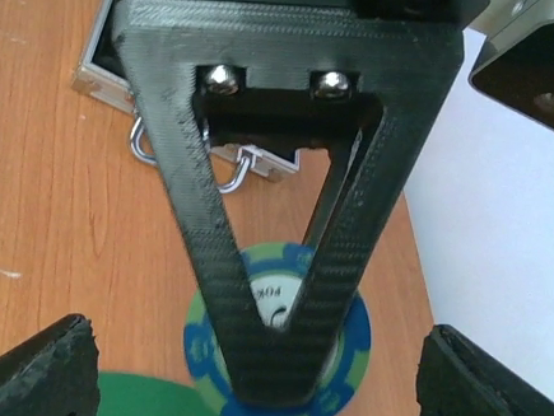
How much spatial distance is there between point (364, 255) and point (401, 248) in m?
0.48

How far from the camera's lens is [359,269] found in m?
0.10

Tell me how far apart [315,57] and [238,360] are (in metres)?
0.06

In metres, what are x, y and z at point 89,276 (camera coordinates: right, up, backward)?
(-0.124, -0.045, -0.328)

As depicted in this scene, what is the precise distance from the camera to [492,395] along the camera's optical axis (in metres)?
0.07

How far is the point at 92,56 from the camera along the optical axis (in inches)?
13.88

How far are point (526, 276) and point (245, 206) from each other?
287 millimetres

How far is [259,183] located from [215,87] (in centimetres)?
36.8

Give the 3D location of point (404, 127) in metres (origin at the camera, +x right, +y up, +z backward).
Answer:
(0.024, 0.015, -0.096)

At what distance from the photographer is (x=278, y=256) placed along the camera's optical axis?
0.11m

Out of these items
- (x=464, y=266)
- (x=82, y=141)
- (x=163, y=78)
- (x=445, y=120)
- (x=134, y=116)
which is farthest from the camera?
(x=445, y=120)

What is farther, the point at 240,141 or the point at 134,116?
the point at 134,116

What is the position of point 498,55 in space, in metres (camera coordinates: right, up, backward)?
(0.055, 0.038, -0.122)

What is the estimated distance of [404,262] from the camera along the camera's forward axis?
0.56 m

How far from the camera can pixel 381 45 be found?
92 millimetres

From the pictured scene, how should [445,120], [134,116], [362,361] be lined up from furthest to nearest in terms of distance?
[445,120] → [134,116] → [362,361]

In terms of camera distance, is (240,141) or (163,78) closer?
(163,78)

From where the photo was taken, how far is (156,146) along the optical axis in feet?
0.30

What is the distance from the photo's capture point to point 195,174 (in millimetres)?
94

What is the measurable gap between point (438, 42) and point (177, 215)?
59 mm

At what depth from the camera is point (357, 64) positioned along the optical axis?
9.2cm

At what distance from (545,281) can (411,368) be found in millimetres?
151

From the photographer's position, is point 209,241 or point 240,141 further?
point 240,141
